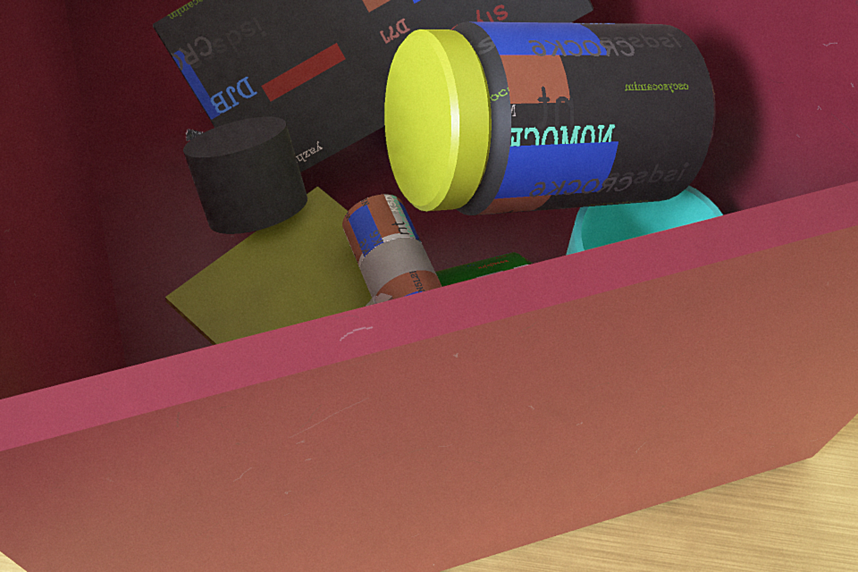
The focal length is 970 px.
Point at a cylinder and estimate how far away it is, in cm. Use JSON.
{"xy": [246, 174], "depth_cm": 37.5}
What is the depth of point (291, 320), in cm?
37.1
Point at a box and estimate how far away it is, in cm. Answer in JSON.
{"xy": [316, 57], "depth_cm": 44.5}
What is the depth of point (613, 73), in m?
0.344
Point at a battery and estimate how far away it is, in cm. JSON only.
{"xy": [388, 248], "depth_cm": 36.4}
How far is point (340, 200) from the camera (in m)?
0.501
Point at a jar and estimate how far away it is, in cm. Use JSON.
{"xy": [546, 115], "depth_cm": 33.2}
